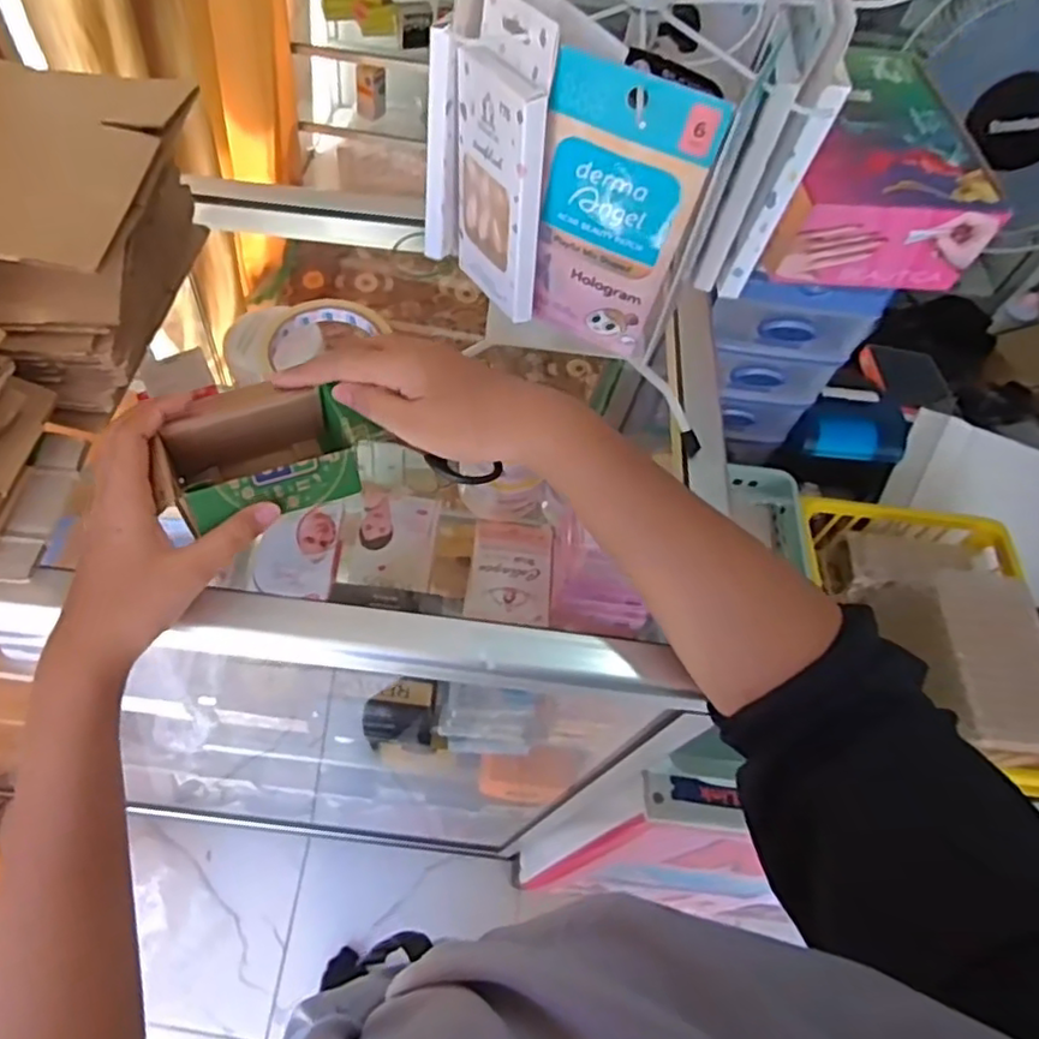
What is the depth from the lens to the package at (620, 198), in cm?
36.3
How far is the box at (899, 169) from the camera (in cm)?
56.9
